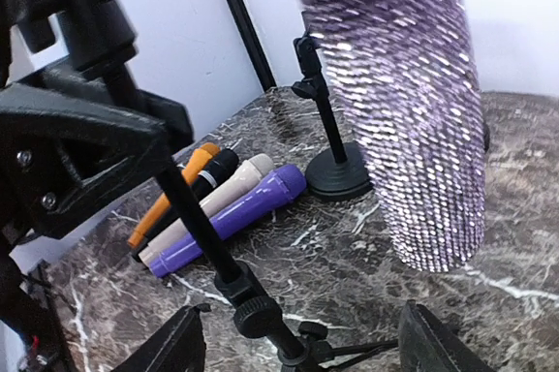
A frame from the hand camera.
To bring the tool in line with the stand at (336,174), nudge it right.
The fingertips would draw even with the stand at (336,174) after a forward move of 12.4 in.
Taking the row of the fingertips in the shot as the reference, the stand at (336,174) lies above it.
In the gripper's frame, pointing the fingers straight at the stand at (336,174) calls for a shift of 1.7 in right and 4.7 in down.
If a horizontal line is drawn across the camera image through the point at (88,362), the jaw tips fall above it.
